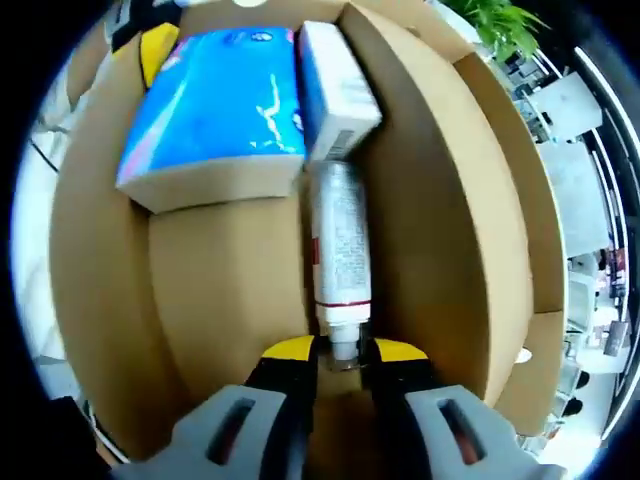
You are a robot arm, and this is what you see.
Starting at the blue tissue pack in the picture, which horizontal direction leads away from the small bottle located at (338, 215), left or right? left
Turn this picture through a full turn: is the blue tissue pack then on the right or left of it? left
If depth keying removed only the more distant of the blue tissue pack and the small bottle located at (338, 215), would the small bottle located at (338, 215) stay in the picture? no
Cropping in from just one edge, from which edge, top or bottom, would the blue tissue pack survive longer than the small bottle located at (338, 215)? bottom
